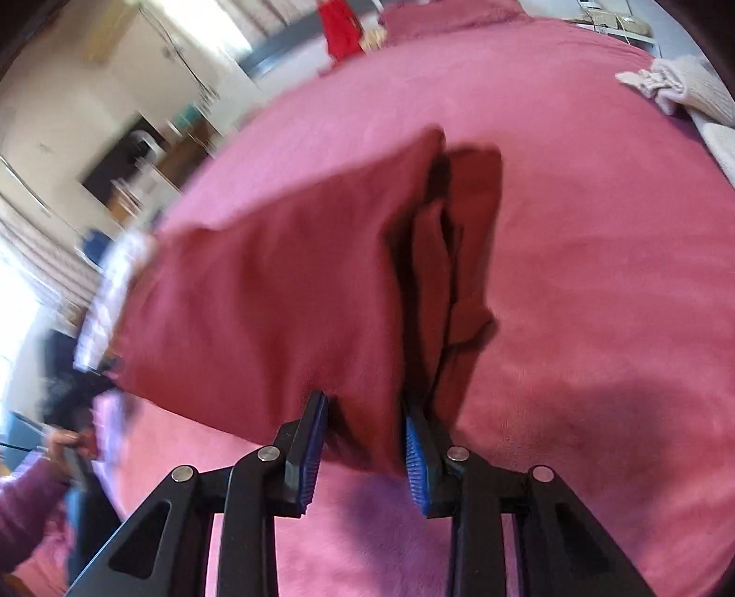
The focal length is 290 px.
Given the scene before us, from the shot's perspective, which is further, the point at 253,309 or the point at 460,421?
the point at 253,309

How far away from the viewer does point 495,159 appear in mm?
176

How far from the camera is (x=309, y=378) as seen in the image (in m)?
0.13

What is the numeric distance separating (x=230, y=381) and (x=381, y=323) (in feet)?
0.33

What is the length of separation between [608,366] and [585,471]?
0.04m

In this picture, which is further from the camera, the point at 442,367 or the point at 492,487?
the point at 442,367

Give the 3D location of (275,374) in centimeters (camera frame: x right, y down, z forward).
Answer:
(-4.7, 3.9, 14.0)

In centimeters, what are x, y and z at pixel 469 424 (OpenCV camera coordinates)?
(4.3, 5.2, 10.8)

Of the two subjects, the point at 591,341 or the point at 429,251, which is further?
the point at 429,251

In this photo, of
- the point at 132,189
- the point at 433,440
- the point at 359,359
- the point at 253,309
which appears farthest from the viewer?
the point at 132,189

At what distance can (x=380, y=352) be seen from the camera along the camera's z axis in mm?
115

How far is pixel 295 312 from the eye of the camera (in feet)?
0.51

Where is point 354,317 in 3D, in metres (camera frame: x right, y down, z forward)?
(-0.006, 0.009, 0.132)

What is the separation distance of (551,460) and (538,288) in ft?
0.26

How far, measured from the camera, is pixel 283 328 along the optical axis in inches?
6.00

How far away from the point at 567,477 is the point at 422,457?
0.07 m

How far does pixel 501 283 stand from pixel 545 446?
80mm

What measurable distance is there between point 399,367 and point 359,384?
0.060ft

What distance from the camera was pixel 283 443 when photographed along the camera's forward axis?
8.0cm

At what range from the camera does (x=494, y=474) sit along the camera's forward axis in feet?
0.21

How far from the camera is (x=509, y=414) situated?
10.2 centimetres

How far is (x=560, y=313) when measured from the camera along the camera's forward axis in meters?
0.11

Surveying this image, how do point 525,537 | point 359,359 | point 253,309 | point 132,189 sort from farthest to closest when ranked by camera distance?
point 132,189, point 253,309, point 359,359, point 525,537
